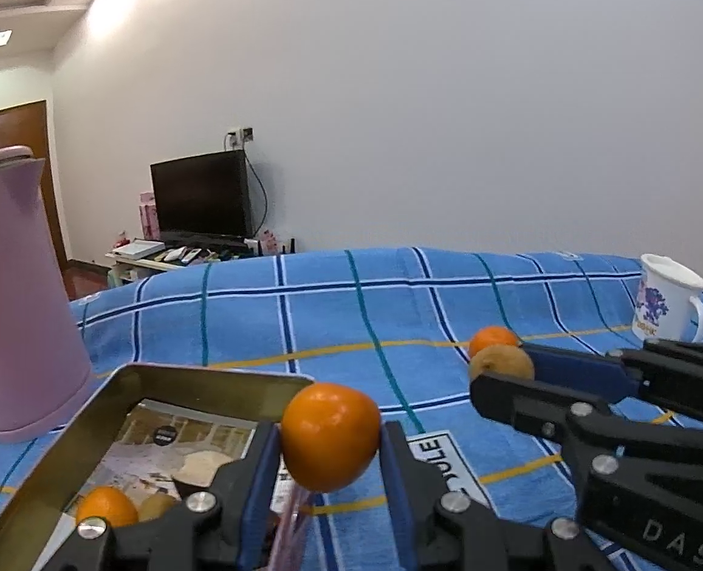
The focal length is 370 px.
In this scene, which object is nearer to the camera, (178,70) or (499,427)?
(499,427)

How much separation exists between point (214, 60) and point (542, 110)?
1.61 metres

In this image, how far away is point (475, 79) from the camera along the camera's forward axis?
1164 millimetres

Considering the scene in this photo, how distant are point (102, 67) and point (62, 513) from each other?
10.971 ft

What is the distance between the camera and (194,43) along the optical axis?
166.9 cm

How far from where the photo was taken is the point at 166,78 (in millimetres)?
1849

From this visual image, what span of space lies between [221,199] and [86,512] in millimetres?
1781

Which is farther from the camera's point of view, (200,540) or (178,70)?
(178,70)

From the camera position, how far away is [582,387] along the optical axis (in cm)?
12.5

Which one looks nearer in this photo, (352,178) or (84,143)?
(352,178)

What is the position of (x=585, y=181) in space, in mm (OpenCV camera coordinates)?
(819, -394, 1086)

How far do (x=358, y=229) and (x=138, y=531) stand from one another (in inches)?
61.42

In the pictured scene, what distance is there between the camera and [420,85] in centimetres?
126.9

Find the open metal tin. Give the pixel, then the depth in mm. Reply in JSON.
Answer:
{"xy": [54, 469], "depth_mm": 143}

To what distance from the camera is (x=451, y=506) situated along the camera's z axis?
7.0 centimetres

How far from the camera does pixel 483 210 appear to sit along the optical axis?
4.313ft

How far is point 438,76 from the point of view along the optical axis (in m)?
1.22

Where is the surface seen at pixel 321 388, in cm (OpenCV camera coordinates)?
(-1.0, 3.3, 11.7)
